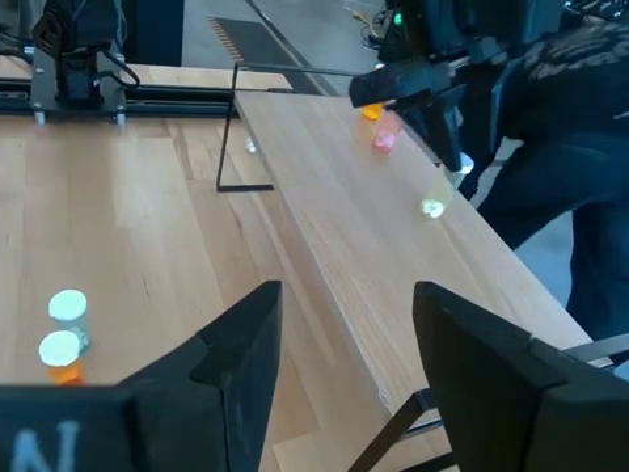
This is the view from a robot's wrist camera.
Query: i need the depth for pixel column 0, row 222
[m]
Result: 0.448 meters
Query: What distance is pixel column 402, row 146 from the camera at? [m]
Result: 0.495 meters
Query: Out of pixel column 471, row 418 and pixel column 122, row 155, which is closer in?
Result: pixel column 471, row 418
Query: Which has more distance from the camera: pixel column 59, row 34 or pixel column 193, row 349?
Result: pixel column 59, row 34
